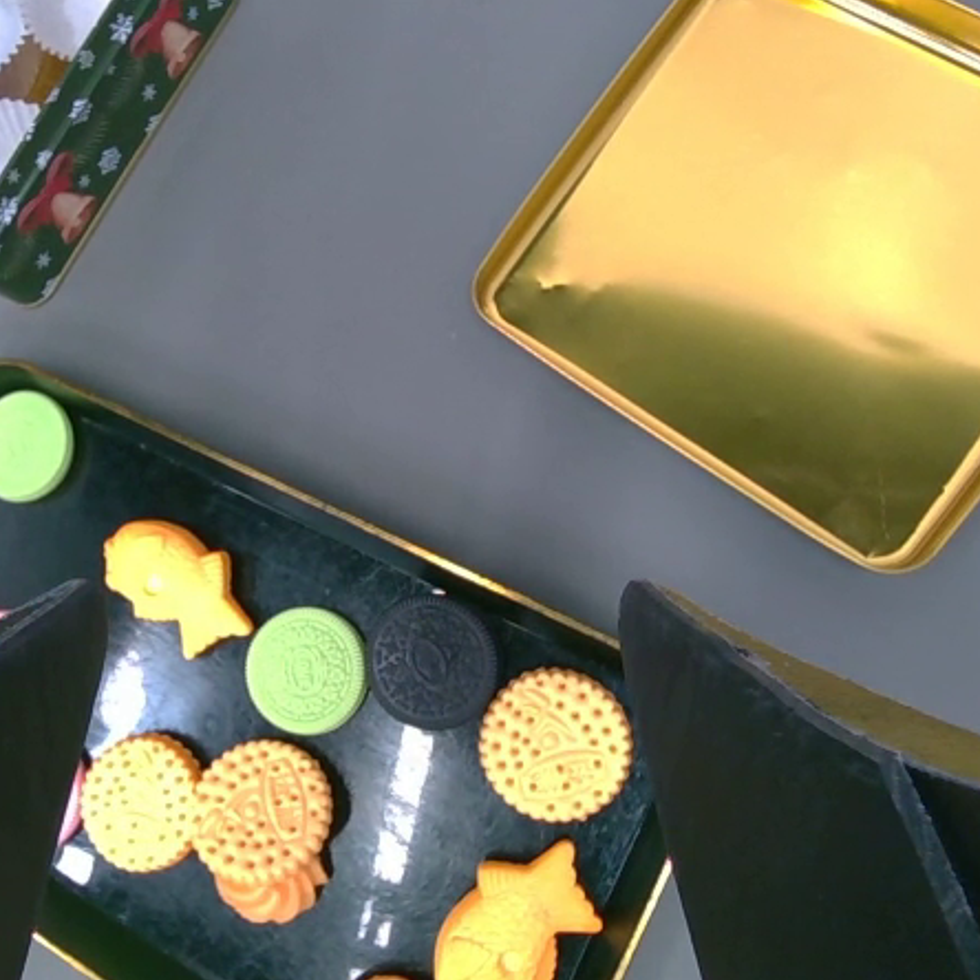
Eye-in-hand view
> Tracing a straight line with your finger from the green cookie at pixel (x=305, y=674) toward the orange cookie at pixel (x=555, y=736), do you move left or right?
right
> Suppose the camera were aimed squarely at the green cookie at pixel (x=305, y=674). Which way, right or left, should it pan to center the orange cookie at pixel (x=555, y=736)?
right
